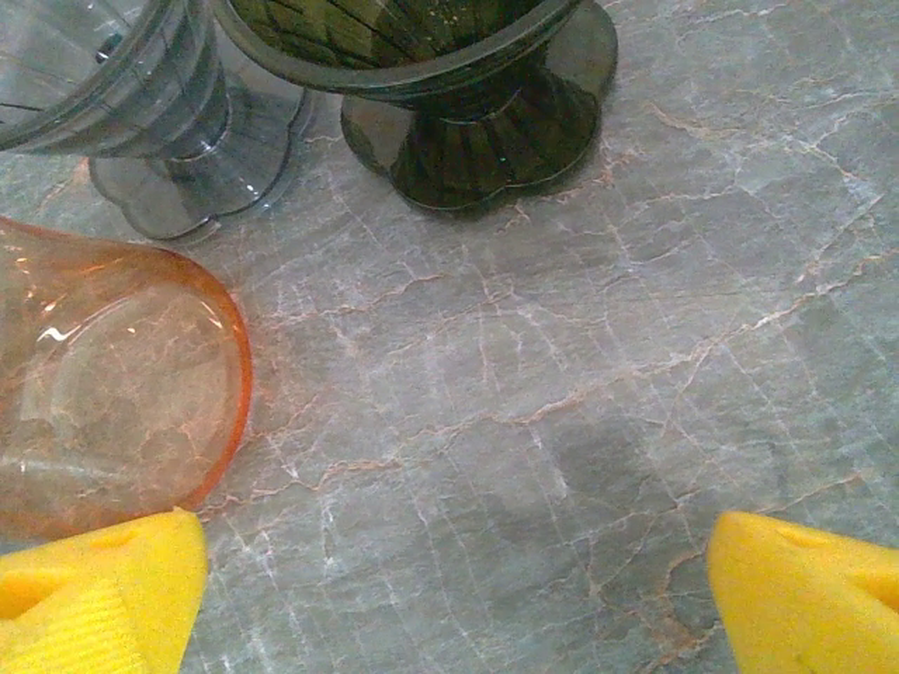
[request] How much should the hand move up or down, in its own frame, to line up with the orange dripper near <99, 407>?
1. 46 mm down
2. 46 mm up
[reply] 1. 46 mm down
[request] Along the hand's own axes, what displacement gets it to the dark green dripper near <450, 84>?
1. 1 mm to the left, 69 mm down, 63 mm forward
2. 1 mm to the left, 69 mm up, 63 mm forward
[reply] 2. 1 mm to the left, 69 mm up, 63 mm forward
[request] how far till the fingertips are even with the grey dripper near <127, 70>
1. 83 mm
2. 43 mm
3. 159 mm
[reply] 1. 83 mm
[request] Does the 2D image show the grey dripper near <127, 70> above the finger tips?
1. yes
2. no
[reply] 1. yes
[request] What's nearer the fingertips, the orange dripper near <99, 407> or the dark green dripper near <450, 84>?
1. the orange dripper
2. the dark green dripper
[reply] 2. the dark green dripper
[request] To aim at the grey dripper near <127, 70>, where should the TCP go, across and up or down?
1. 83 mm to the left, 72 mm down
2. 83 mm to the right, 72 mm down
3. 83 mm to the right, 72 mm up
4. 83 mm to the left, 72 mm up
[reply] 4. 83 mm to the left, 72 mm up
